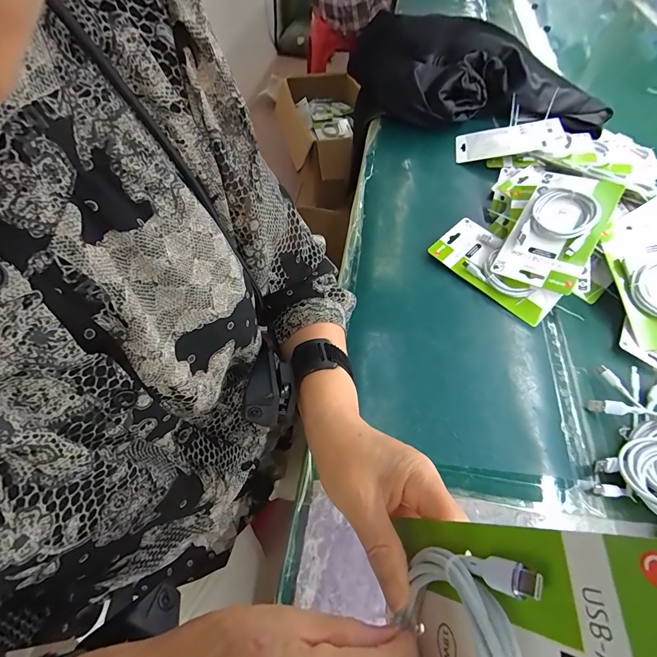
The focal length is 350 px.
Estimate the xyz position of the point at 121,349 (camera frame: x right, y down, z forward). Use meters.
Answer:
(-0.117, 0.012, 0.196)

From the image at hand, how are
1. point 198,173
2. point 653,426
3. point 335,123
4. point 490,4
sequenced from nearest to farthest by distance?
point 198,173 → point 653,426 → point 490,4 → point 335,123

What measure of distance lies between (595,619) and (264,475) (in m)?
0.357

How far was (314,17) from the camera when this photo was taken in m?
1.856

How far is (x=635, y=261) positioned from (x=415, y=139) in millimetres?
458

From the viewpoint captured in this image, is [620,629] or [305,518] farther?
[305,518]

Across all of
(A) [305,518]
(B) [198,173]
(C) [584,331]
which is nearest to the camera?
(B) [198,173]

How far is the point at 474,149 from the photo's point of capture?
2.206ft

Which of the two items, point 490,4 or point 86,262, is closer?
point 86,262

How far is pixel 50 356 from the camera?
158 millimetres

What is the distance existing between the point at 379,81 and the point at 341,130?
40.87 inches

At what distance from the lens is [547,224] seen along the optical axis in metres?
0.475

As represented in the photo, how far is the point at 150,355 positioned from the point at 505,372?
0.392m

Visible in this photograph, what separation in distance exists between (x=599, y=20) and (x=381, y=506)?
2103mm

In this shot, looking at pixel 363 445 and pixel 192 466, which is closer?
pixel 363 445

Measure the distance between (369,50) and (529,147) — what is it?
1.480 feet

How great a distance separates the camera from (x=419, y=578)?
0.176m

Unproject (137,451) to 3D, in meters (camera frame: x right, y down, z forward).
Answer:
(-0.125, 0.081, 0.229)

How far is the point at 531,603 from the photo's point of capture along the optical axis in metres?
0.127

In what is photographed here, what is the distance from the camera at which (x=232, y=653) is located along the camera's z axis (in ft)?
0.457

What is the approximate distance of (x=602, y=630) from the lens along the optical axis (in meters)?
0.103

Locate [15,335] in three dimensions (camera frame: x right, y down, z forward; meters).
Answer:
(-0.134, 0.003, 0.149)

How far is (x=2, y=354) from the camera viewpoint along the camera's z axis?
0.487 feet
